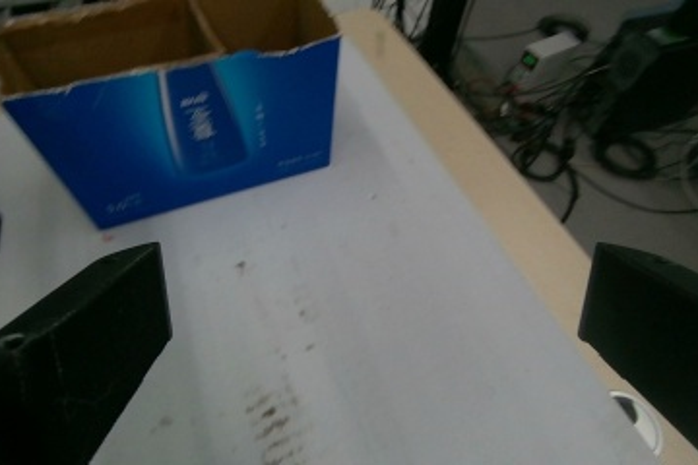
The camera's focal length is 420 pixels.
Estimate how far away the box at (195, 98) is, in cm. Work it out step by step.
Physical span ≈ 24.2 cm
Edge pixels: (23, 130), (336, 73)
Span in pixels = sqrt((336 - 23)^2 + (130 - 73)^2) = 318 px
Depth = focal length * physical span / span in pixels = 420 * 24.2 / 318 = 32.0 cm
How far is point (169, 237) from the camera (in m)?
0.416
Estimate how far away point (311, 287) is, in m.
0.393
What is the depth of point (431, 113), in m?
0.547
